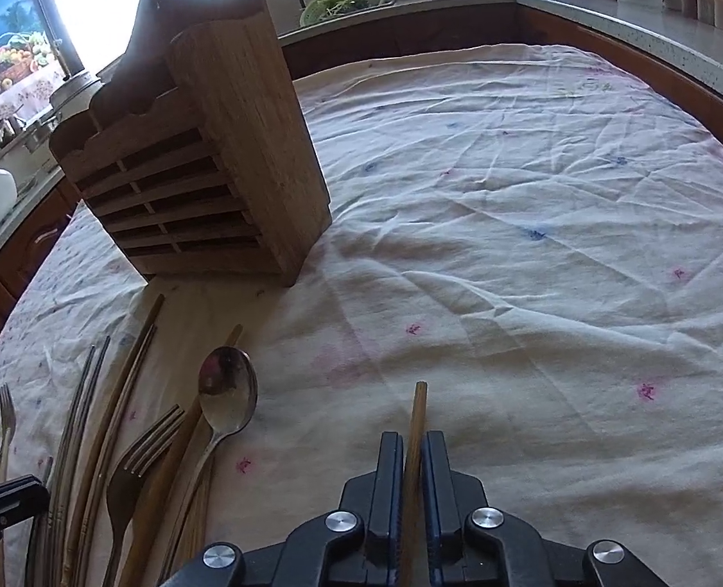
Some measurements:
Pixel (x=334, y=269) is how far from the camera (meters)? Answer in a sentence.
=> The distance between the lens and pixel (x=334, y=269) is 0.202 meters.
From the camera's point of view, which is nearer: pixel (x=440, y=95) or pixel (x=706, y=194)? Answer in a sentence.
=> Of pixel (x=440, y=95) and pixel (x=706, y=194), nearest the camera position is pixel (x=706, y=194).
What is the depth value of the desk near (x=592, y=190) (meters)? Answer in a sentence.
=> Seen from the camera, the desk near (x=592, y=190) lies at a depth of 0.190 meters.
Need depth of pixel (x=393, y=232) from the camera. (in meters) Answer in a sentence.
=> The camera is separated from pixel (x=393, y=232) by 0.208 meters.
how far away is pixel (x=469, y=215) from the camera in this shot
(in meters) Answer in a sentence.
=> Pixel (x=469, y=215) is at a depth of 0.202 meters.
At what distance from the camera does pixel (x=198, y=579) appear (meters)? Answer in a sentence.
=> The z-distance from the camera to pixel (x=198, y=579) is 0.052 meters.
Pixel (x=378, y=326) — depth (meters)? Answer in a sentence.
=> The camera's distance to pixel (x=378, y=326) comes out to 0.167 meters.
